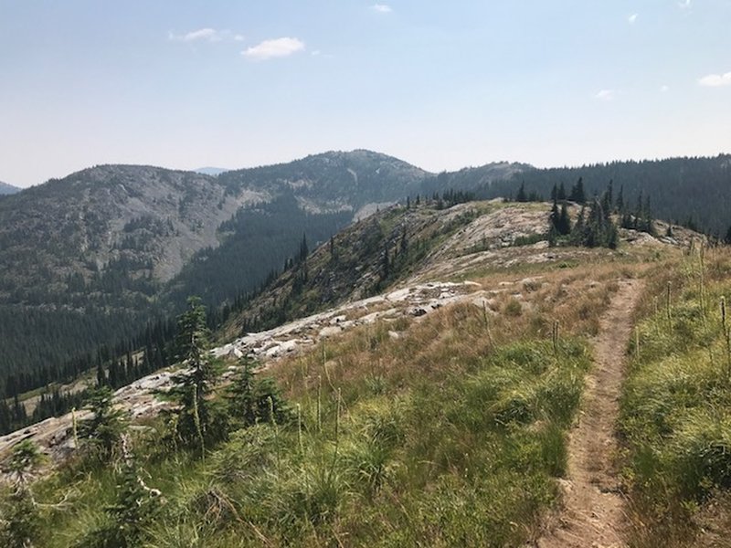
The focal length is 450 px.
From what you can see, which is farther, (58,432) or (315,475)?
(58,432)

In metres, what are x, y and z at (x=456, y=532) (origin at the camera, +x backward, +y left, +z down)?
(-5.11, -1.03, 2.93)

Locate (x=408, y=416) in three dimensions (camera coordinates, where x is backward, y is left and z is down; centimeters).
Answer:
(-896, -87, 285)

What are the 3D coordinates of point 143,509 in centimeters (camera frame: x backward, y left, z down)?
(-563, 278, 295)

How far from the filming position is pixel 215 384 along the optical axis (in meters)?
9.73

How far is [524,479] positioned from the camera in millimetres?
5965

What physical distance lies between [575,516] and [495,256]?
180 ft

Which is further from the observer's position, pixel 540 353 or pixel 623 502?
pixel 540 353

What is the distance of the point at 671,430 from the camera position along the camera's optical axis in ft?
22.1

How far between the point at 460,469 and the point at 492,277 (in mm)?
30793

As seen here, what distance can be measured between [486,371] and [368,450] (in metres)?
4.44

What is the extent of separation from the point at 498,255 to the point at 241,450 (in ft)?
180

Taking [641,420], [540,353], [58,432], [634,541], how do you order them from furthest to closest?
[58,432] → [540,353] → [641,420] → [634,541]

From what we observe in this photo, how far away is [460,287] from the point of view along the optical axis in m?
29.8

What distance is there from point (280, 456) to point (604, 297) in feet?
48.1

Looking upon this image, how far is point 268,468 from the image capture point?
22.6 ft

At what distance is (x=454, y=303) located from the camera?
70.3ft

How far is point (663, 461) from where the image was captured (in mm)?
5770

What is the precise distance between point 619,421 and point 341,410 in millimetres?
5827

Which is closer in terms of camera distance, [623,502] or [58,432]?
[623,502]

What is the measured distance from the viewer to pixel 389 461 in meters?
7.11

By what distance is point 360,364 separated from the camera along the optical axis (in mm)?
15219

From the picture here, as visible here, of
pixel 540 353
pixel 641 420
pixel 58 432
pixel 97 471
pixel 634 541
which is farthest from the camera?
pixel 58 432
